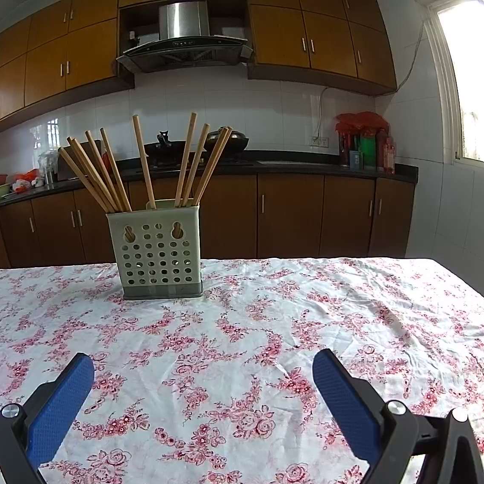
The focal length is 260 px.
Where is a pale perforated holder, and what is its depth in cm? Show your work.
Location: (155, 246)
Edges: (114, 251), (199, 247)
Span in pixels = sqrt((199 - 114)^2 + (251 - 247)^2) = 85 px
Real span: about 12.7 cm
Distance from the camera = focal length * real span / span in pixels = 260 * 12.7 / 85 = 38.8 cm
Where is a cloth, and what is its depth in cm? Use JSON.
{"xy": [205, 438], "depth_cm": 19.4}
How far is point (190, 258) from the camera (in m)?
0.385
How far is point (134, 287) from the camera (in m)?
0.406
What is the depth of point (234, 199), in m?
1.470
